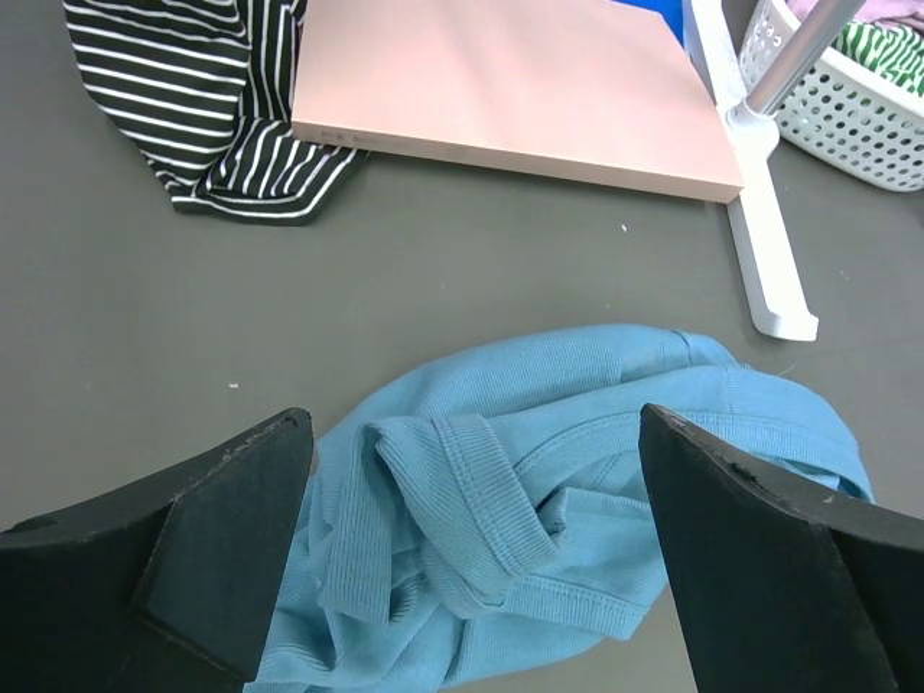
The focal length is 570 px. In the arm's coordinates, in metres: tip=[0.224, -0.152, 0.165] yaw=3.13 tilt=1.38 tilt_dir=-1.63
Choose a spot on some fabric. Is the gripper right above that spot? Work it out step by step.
Fabric: pixel (477, 540)
Going straight down, the gripper lands at: (440, 473)
Error right in the image ≈ 0.014 m
Error up in the image ≈ -0.021 m
Image right, in the arm's axes = (cos(yaw), sin(yaw)) = (cos(3.13), sin(3.13)) = (-1.000, 0.012)
Image up, in the arm's axes = (-sin(yaw), cos(yaw)) = (-0.012, -1.000)
Move = error right × image right + error up × image up = 0.014 × (-1.000, 0.012) + (-0.021) × (-0.012, -1.000) = (-0.014, 0.021) m
Target = tip + move = (0.224, -0.152) + (-0.014, 0.021) = (0.210, -0.131) m
Length of the move = √((-0.014)² + 0.021²) = 0.025 m
Lined up (within 0.02 m)? 0.025 ≥ 0.02, so no
